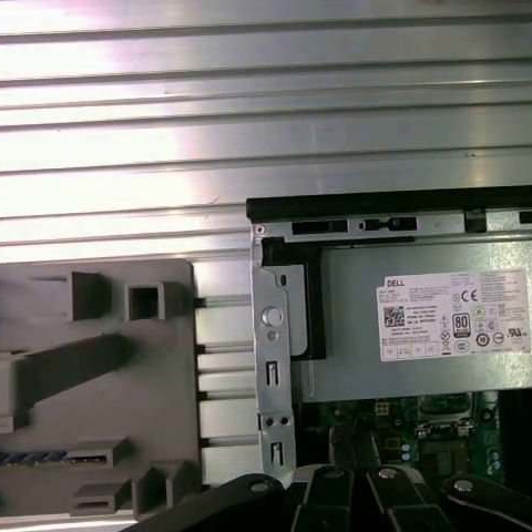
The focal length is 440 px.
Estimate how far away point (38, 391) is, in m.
0.252
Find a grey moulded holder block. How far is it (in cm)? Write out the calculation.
Position in the image: (160, 299)
Endpoints: (124, 302), (184, 300)
Size in pixels = √((184 − 124)² + (302 − 300)²) = 60 px
Physical size ≈ 4.9 cm
Depth = focal length × physical size / size in pixels = 440 × 4.9 / 60 = 35.9 cm
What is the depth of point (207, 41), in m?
0.385
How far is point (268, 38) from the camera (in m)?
0.385
